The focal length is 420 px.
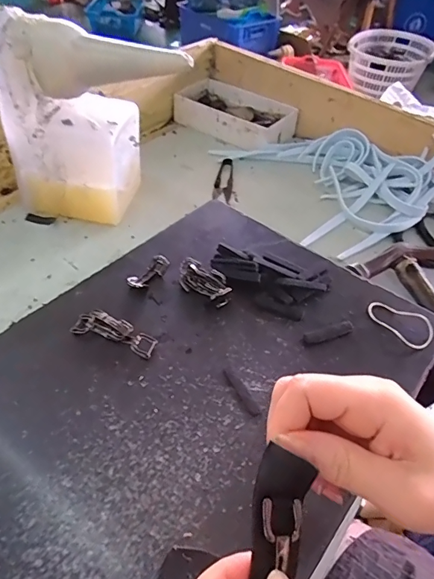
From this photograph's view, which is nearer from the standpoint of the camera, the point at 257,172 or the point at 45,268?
the point at 45,268

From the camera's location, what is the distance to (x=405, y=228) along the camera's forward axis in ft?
1.744

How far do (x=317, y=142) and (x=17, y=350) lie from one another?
51.9 cm

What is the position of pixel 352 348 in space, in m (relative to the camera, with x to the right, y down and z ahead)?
(0.121, 0.053, 0.376)

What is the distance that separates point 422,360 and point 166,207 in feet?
1.170

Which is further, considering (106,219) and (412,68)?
(412,68)

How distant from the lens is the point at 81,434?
1.006 ft

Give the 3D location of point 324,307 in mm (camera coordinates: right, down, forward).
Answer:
(103, 18, 405)

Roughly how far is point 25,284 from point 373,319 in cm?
35.5

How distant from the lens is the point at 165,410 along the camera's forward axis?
0.323 meters

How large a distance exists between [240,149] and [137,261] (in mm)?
318

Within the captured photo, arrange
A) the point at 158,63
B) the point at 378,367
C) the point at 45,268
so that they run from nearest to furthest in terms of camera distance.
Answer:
the point at 378,367 → the point at 158,63 → the point at 45,268

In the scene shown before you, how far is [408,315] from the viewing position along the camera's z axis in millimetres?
395

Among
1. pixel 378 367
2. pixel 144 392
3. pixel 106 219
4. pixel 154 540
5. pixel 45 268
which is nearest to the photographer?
pixel 154 540

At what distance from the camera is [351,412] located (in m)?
0.190

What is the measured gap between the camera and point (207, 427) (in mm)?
316

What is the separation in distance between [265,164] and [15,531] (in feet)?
1.779

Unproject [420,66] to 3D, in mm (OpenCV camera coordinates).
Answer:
(1171, -1282, 2429)

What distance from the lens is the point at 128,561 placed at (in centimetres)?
25.4

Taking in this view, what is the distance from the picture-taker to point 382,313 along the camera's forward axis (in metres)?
0.404

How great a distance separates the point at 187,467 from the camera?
0.965ft

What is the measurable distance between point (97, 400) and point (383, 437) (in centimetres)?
21.7
